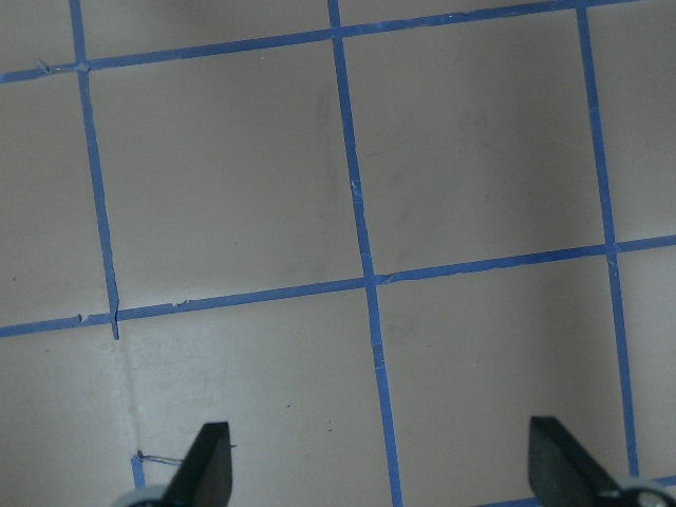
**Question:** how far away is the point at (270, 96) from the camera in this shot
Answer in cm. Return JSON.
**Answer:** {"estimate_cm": 47.1}

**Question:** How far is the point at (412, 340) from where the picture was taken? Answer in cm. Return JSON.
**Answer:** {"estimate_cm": 48.2}

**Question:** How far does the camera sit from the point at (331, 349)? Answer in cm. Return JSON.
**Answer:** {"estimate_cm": 48.1}

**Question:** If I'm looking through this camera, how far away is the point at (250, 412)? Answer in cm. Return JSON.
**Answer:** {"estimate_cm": 48.1}

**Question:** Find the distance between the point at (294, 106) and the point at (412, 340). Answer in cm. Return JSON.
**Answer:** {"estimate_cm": 25.5}

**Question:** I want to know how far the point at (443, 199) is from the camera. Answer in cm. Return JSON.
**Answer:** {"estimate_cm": 47.8}

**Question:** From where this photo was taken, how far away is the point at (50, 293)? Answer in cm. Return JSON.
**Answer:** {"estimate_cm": 47.3}

